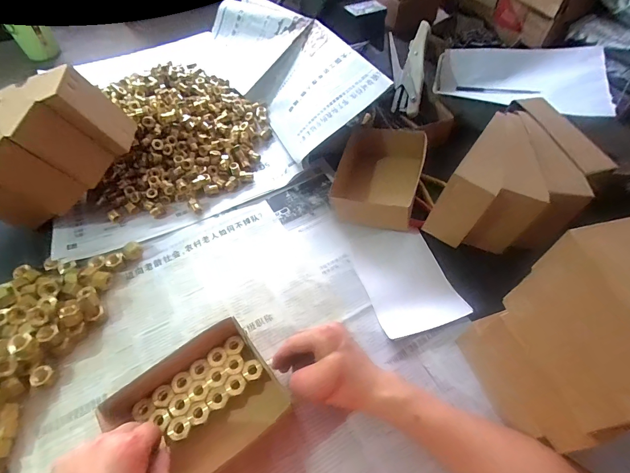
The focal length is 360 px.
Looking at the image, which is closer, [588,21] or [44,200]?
[44,200]

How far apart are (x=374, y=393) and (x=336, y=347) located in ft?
0.182

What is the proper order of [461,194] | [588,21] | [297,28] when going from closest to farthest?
[461,194] < [297,28] < [588,21]

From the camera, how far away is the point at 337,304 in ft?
1.530

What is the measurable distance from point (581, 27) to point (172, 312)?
1.741m

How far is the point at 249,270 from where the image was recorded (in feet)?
1.641

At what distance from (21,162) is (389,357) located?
524mm

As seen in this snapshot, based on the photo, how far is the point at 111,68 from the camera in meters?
0.793

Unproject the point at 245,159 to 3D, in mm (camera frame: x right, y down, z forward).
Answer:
(-119, -131, 619)

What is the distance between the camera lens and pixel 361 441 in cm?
37.0

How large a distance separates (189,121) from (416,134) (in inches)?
14.94

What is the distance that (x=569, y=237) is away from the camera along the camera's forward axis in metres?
0.253

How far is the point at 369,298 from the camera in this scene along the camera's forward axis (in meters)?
0.470

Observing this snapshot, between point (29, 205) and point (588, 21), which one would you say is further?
point (588, 21)

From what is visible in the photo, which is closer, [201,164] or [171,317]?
[171,317]

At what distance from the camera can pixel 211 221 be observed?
55.6 cm

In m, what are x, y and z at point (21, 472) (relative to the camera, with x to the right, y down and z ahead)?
(-0.298, 0.239, 0.366)

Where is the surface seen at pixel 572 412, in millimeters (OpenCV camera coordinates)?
(213, 146, 299)

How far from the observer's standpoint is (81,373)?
0.422 m

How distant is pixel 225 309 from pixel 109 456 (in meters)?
0.203

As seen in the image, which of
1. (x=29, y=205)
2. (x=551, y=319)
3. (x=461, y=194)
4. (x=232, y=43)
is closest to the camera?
(x=551, y=319)

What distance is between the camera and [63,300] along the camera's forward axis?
465mm

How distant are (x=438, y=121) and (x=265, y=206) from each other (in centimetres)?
34.2
